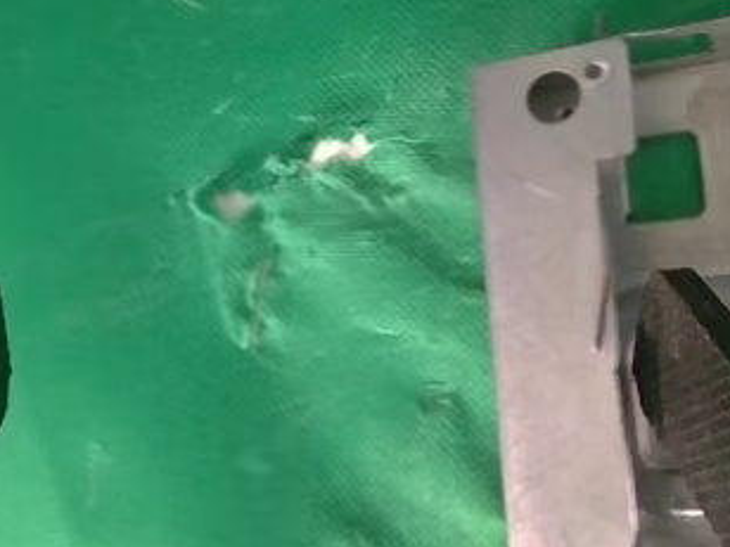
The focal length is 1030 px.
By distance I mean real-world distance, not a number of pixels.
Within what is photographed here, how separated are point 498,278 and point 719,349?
0.152 ft

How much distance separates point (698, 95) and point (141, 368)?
11.5 centimetres

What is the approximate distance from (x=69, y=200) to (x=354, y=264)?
6.8 cm

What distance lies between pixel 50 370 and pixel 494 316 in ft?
0.320

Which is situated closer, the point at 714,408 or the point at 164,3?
the point at 714,408

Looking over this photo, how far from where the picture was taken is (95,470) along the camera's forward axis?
8.20 inches

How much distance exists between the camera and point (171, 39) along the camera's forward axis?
0.210 metres

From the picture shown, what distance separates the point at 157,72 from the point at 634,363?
0.111 meters

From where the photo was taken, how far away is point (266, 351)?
0.643 ft

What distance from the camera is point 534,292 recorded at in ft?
0.563

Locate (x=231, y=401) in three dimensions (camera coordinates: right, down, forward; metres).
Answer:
(-0.026, 0.025, 0.198)

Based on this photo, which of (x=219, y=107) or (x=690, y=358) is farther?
(x=219, y=107)

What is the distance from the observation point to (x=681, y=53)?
0.567ft

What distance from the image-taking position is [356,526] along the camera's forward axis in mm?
187

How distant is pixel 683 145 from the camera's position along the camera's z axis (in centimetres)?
17.2

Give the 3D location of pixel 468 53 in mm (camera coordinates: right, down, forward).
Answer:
(18, -39, 186)

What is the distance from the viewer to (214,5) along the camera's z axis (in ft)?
0.677

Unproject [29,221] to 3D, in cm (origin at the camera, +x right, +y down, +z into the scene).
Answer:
(-7.4, -1.1, 22.0)

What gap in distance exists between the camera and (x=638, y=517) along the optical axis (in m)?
0.165

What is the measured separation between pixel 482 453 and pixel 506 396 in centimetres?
1.3

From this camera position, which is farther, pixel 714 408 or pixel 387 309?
pixel 387 309
